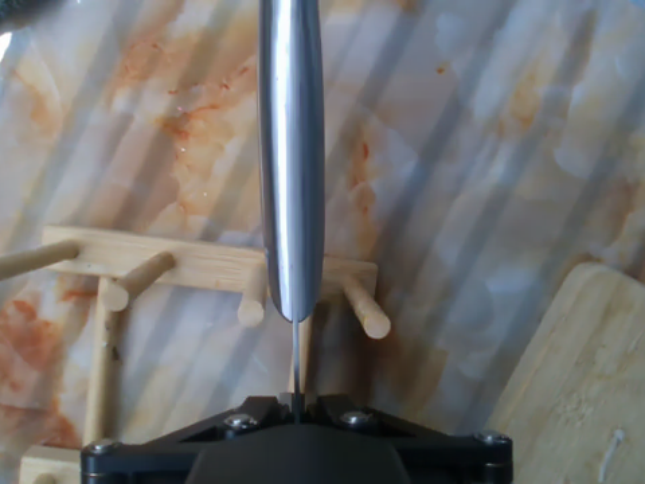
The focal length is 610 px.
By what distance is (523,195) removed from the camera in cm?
30.3

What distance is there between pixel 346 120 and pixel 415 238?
0.068 m

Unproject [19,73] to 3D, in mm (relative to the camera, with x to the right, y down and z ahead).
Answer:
(-141, -79, 281)

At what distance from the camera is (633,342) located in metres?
0.298

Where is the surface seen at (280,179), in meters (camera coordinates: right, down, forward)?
(-0.010, -0.015, 0.148)

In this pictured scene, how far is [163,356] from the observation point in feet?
0.994

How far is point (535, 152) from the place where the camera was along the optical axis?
11.86 inches

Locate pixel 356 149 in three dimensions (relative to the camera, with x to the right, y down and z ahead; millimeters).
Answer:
(17, -45, 295)

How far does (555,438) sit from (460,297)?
8.2 centimetres

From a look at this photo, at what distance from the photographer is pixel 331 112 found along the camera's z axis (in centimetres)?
29.3

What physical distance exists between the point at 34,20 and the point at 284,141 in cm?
19.8

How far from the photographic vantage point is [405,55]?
0.292 m

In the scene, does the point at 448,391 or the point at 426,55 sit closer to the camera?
the point at 426,55

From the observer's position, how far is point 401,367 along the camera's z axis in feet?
1.020

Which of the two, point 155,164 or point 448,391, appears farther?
point 448,391

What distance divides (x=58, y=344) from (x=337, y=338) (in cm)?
13.9

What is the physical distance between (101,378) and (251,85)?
0.528 feet

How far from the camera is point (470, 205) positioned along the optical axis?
0.302 meters

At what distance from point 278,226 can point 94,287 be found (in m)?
0.179

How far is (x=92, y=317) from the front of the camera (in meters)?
0.299
